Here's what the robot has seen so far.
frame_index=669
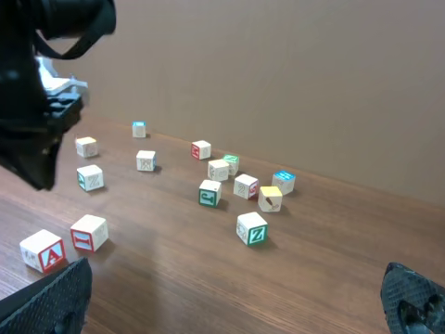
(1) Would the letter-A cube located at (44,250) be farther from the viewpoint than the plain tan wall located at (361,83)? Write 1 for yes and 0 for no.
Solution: 0
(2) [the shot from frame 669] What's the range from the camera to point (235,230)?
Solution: 43 cm
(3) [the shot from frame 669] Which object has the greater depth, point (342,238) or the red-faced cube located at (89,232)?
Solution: point (342,238)
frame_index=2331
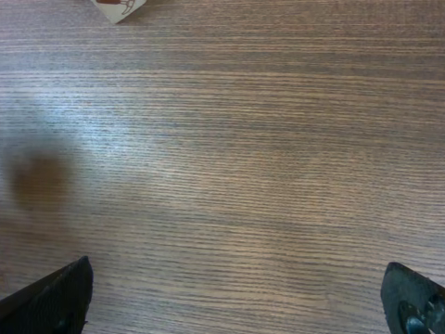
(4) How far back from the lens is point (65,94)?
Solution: 22 cm
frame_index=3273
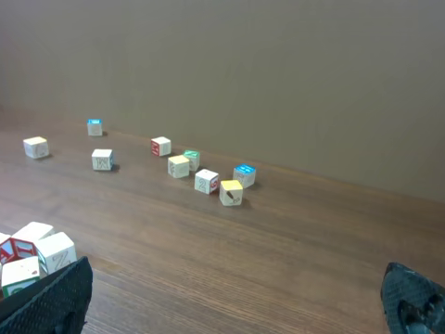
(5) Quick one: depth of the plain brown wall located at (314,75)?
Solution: 54 cm
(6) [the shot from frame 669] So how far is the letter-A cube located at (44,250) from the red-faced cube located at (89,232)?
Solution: 5 cm
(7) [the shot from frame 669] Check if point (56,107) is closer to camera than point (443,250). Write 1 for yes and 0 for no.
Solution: 1
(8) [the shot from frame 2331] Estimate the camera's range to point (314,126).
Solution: 19 cm
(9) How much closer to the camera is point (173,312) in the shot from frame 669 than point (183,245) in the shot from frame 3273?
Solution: 9 cm
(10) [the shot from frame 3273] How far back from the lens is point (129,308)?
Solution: 30 cm
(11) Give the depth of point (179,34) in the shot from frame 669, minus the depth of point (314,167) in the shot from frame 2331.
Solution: 48 cm
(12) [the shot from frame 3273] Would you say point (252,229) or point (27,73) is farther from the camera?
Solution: point (27,73)
